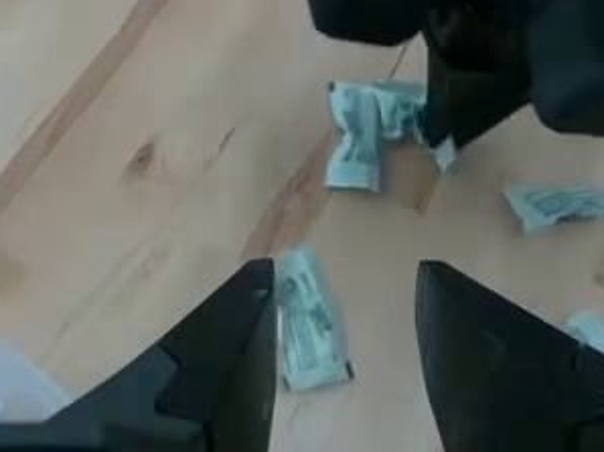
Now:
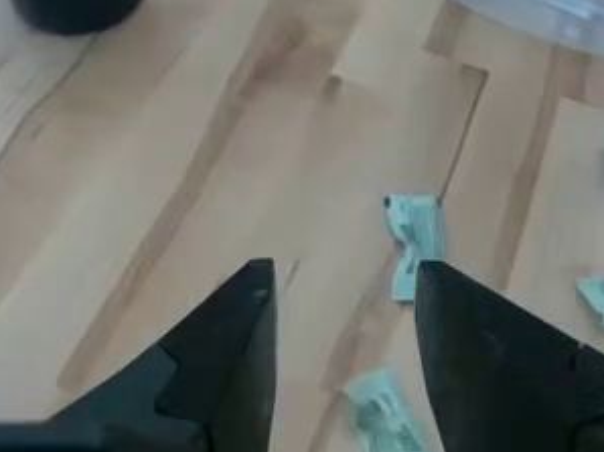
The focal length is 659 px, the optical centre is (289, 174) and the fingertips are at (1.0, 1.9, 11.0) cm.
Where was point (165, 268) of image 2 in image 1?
[90, 118]
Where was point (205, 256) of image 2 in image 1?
[136, 113]
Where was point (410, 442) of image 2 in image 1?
[322, 321]
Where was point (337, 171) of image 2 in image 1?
[282, 46]
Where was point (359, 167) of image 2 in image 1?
[305, 45]
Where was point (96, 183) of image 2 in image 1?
[21, 21]
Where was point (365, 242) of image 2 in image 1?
[303, 119]
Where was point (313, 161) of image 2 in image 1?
[258, 32]
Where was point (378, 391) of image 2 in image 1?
[297, 270]
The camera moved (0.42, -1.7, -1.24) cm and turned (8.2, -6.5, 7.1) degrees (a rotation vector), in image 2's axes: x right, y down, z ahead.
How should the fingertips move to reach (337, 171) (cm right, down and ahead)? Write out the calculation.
Match in image 1: (282, 46)
Lens distortion: small
With the camera's turn undone = (282, 46) rotated by (-8.2, 6.5, -7.1) degrees = (347, 139)
Parallax in y = 139 - 171 = -32 px
Pixels from centre = 139 - 174 = -35 px
Depth = (focal length * move down - pixels from centre * move ahead) / parallax = (659 * (-1.7) - (-35) * (-1.24)) / (-32) = (-1120.3 - 43.4) / (-32) = -1163.7 / (-32) = 36.4 cm
Right of the camera = (x - centre x) * depth / focal length = (337 - 289) * 36.4 / 659 = 2.7 cm
Down from the camera = (y - centre y) * depth / focal length = (171 - 174) * 36.4 / 659 = -0.2 cm
Offset = (right, down, depth) - fingertips = (2.7, -0.2, 36.4) - (1.0, 1.9, 11.0) = (1.7, -2.1, 25.4) cm
Between the fingers? no
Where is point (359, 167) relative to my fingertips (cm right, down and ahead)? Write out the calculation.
Match in image 1: (305, 45)
Lens distortion: small
With the camera's turn undone = (305, 45) rotated by (-8.2, 6.5, -7.1) degrees = (369, 135)
Parallax in y = 135 - 167 = -32 px
Pixels from centre = 135 - 174 = -39 px
Depth = (focal length * move down - pixels from centre * move ahead) / parallax = (659 * (-1.7) - (-39) * (-1.24)) / (-32) = (-1120.3 - 48.36) / (-32) = -1168.66 / (-32) = 36.5 cm
Right of the camera = (x - centre x) * depth / focal length = (359 - 289) * 36.5 / 659 = 3.9 cm
Down from the camera = (y - centre y) * depth / focal length = (167 - 174) * 36.5 / 659 = -0.4 cm
Offset = (right, down, depth) - fingertips = (3.9, -0.4, 36.5) - (1.0, 1.9, 11.0) = (2.9, -2.3, 25.5) cm
Between the fingers? no
